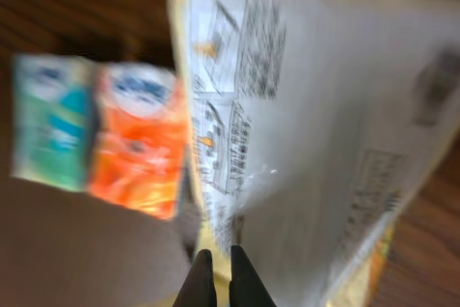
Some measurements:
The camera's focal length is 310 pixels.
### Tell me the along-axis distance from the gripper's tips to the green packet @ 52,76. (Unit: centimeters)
Along the tool axis, the green packet @ 52,76 sits beyond the tool tip by 9.8 cm.

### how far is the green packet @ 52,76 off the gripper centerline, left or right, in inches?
To line the gripper up with the green packet @ 52,76, it needs to move 3.4 in to the left.

